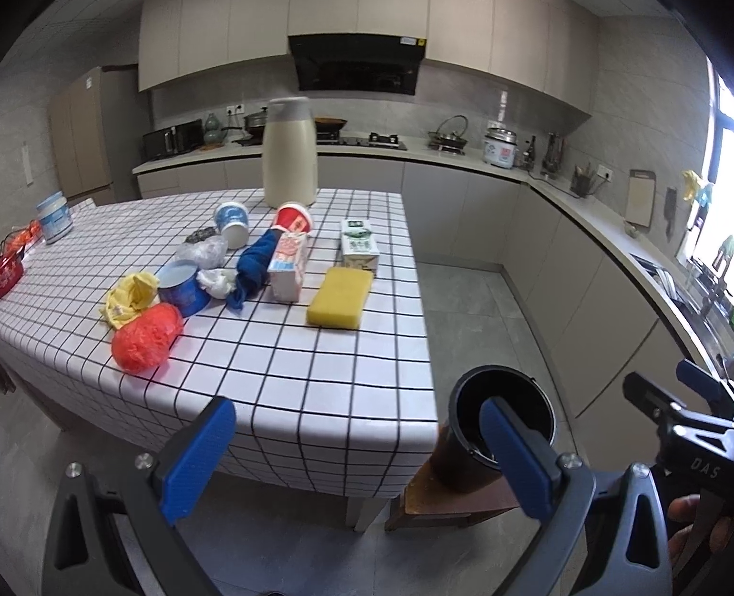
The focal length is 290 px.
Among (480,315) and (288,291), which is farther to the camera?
(480,315)

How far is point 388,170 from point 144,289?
66.23 inches

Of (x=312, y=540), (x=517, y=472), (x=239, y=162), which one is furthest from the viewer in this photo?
(x=239, y=162)

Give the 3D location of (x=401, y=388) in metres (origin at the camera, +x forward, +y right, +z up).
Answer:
(0.286, 0.035, -0.092)

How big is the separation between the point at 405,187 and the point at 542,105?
1528mm

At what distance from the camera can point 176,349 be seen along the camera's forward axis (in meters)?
0.294

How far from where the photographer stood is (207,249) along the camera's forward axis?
0.402m

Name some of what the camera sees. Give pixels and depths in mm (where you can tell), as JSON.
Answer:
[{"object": "red cup", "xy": [294, 221], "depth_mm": 472}, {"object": "red pot", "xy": [4, 277]}, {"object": "yellow wrapper", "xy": [127, 298], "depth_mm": 299}, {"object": "green carton", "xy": [360, 243], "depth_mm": 439}, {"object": "pink carton", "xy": [290, 265], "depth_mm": 363}, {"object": "white tub", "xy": [55, 222]}]

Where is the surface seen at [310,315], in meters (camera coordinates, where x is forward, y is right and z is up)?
(0.339, -0.066, -0.021)

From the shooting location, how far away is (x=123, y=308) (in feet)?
0.950

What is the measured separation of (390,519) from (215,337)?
2.795 feet

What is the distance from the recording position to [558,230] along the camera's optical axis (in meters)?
1.356

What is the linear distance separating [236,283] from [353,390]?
0.212m

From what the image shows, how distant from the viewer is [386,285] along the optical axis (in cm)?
42.4

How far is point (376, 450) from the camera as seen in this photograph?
0.249 metres

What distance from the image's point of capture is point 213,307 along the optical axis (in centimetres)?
35.7

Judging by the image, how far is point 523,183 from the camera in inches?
66.44

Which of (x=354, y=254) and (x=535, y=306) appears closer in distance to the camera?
(x=354, y=254)
